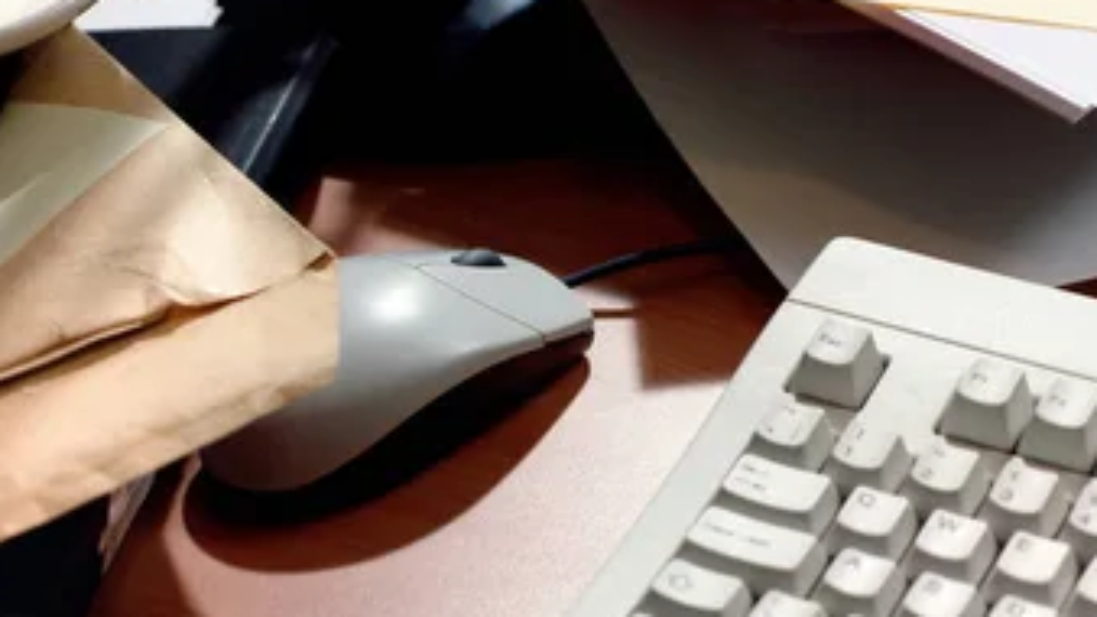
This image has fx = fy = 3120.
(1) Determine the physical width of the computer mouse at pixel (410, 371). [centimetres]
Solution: 5.4 centimeters
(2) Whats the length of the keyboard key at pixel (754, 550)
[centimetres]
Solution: 3.1 centimeters
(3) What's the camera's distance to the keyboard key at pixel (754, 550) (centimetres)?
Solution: 70.8 centimeters
